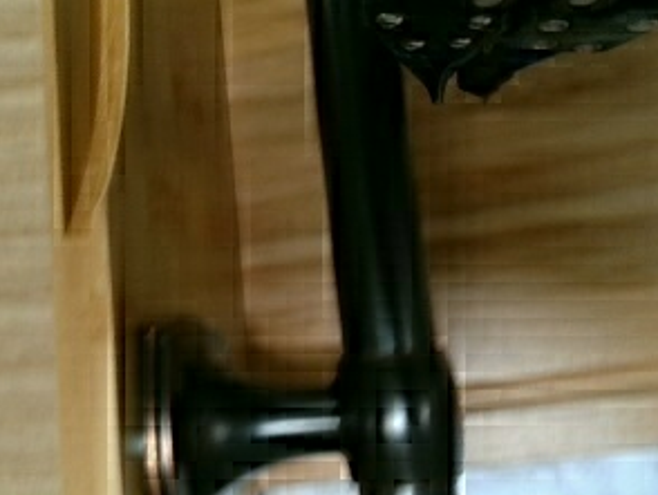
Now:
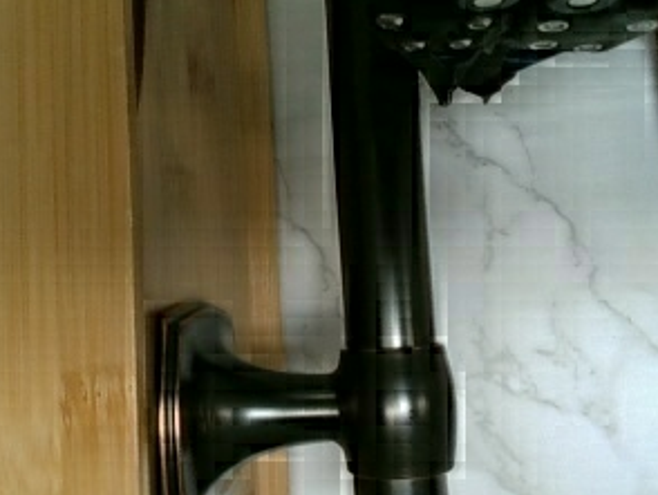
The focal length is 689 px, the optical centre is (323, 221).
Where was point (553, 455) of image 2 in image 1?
out of view
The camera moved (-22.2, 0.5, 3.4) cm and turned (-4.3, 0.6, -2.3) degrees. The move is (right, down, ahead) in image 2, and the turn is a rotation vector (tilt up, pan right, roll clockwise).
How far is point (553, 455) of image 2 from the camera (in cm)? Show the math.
In image 1: out of view, so can't triangulate
Depth ≈ 22.3 cm
